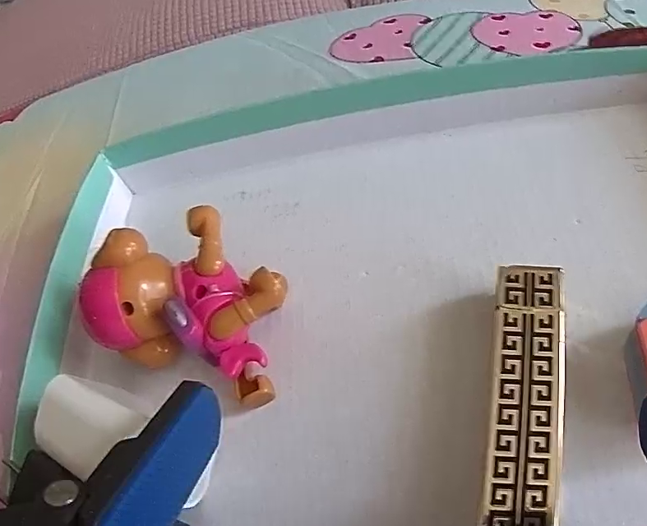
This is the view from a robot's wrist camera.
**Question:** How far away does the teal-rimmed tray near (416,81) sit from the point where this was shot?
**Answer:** Somewhere near 19.4 centimetres.

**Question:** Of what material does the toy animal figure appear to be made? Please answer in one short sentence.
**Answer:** The toy animal figure appears to be made of plastic.

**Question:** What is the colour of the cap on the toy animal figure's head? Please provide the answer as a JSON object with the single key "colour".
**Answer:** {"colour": "pink"}

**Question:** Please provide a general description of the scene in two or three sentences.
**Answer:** A shallow, white-bottomed tray holds a toy animal figure lying on its side and an upright rectangular object decorated with a Greek key pattern. A gripper jaw reaches in from the lower left in front of a white object, and another item is only partly visible at the right edge. Beyond the tray lies a surface printed with cartoon-style decorations, with a textured pink fabric behind it.

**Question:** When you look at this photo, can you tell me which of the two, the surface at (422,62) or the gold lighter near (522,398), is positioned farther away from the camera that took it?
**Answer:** The farther one is the surface at (422,62).

